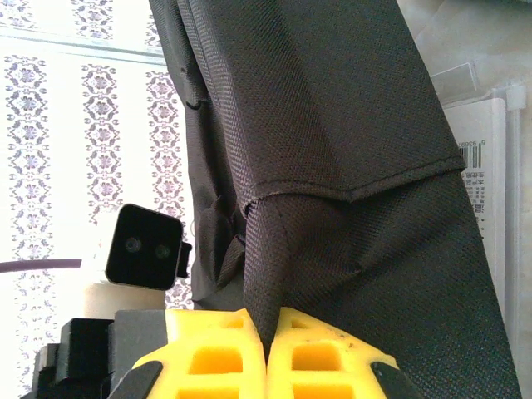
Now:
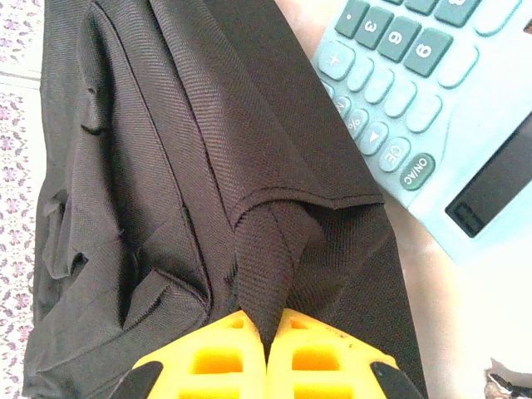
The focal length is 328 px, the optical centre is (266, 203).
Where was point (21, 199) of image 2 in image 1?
[173, 157]
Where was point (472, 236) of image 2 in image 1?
out of view
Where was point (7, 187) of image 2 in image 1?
[164, 147]
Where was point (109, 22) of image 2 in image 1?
out of view
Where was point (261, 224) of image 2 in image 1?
moved
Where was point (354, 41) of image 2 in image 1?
out of view
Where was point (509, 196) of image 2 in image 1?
out of view
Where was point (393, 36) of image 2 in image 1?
out of view
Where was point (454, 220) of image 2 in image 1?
out of view
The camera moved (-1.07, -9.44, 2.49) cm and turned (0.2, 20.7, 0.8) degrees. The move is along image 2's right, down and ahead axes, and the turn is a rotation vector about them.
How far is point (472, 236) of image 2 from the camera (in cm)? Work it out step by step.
Match in image 1: out of view, so can't triangulate
Depth by eye ≈ 12.0 cm
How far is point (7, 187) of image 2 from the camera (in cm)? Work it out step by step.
Match in image 1: (164, 147)
Lens distortion: small
Without the rotation = (164, 147) rotated by (-0.2, -20.7, -0.8) degrees = (9, 139)
Shift in y = 139 − 187 = -48 px
Pixels from centre = 139 − 203 = -64 px
Depth = (focal length × move down − pixels from centre × move ahead) ÷ shift = (328 × (-9.44) − (-64) × 2.49) ÷ (-48) = (-3096.32 − (-159.36)) ÷ (-48) = -2936.96 ÷ (-48) = 61.2 cm
